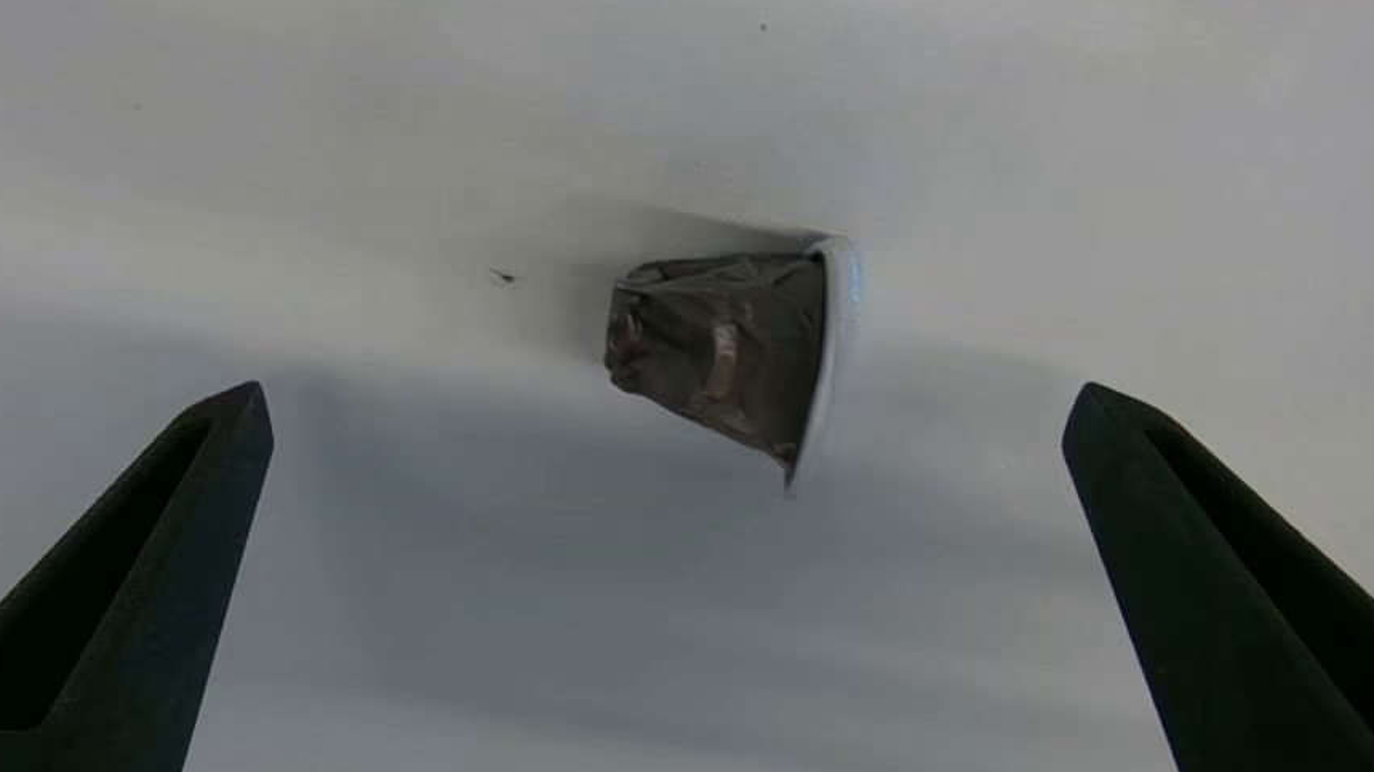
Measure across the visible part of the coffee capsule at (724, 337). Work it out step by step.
True size: about 2.6 cm
Endpoints: (612, 303), (839, 373)
Size in pixels = sqrt((839 - 612)^2 + (373 - 303)^2) = 238 px
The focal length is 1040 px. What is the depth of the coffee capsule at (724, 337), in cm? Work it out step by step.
Depth = focal length * true size / size in pixels = 1040 * 2.6 / 238 = 11.4 cm
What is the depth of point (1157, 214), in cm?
12.6
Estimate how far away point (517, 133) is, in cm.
12.3
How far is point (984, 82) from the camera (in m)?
0.12
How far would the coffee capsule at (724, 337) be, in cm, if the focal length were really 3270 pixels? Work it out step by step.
Depth = focal length * true size / size in pixels = 3270 * 2.6 / 238 = 35.7 cm
